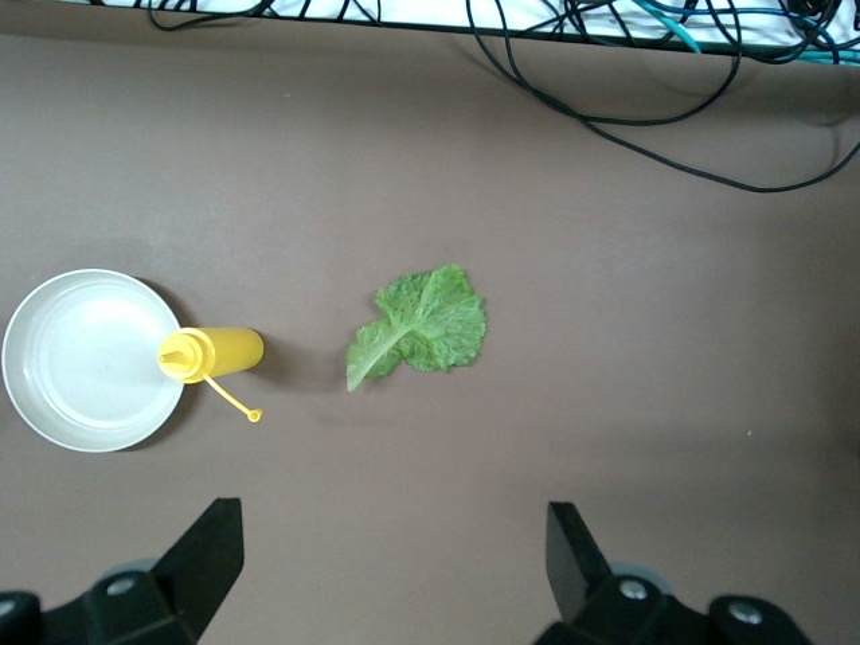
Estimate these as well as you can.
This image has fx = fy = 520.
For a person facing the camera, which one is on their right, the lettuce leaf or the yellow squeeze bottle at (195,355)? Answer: the yellow squeeze bottle
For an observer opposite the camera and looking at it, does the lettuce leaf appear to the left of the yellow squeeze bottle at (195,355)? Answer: yes
